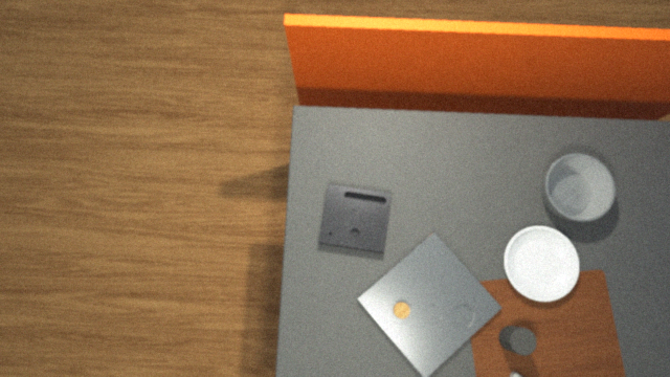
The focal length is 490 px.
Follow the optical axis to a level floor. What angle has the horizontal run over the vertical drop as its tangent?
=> 12 degrees
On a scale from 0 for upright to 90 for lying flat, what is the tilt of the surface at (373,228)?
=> 90 degrees
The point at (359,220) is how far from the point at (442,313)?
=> 22 cm
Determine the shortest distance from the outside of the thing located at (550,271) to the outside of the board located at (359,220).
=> 21 cm
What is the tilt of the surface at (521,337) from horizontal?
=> 0 degrees
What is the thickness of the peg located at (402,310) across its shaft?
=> 3 cm
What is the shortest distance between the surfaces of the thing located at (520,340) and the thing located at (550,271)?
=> 5 cm
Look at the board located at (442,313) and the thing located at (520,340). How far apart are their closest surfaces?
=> 3 cm
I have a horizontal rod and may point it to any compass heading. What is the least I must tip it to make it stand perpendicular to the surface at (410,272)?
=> 90 degrees
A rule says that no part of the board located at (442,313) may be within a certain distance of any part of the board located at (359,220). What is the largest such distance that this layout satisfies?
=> 3 cm
